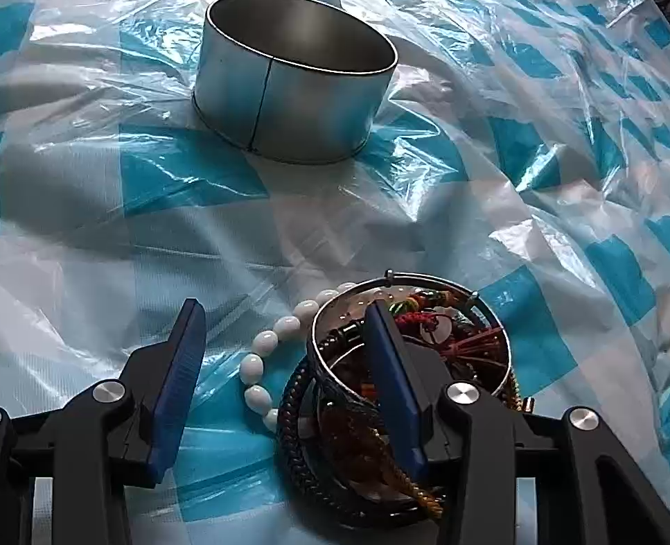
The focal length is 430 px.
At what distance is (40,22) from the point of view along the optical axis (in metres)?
0.16

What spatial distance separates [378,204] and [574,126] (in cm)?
22.3

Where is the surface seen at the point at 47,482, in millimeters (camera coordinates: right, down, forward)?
(-70, 58, 82)

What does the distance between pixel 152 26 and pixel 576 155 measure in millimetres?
307

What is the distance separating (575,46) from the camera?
407 mm

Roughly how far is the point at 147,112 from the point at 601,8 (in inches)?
33.82

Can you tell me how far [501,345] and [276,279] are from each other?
0.273ft

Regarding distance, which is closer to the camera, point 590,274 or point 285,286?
point 285,286

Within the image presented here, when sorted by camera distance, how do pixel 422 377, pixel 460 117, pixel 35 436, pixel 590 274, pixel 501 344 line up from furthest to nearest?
1. pixel 460 117
2. pixel 590 274
3. pixel 501 344
4. pixel 422 377
5. pixel 35 436

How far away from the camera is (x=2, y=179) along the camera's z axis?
129mm

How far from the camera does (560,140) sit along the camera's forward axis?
0.27 metres

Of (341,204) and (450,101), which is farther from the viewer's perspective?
(450,101)

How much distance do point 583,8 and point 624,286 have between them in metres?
0.71

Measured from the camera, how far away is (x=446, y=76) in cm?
25.6

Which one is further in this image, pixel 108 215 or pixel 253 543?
pixel 108 215

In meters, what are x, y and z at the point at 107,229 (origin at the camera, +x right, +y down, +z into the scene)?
(-0.083, -0.014, 0.141)

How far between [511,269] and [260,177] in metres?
0.12

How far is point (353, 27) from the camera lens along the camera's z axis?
21.5 cm

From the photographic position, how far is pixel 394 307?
0.14 meters

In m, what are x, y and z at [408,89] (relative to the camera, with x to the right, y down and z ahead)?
(0.048, -0.111, 0.244)

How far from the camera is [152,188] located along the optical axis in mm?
152

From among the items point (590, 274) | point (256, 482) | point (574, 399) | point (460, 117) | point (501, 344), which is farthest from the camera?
point (460, 117)

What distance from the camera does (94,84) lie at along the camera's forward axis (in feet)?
0.53
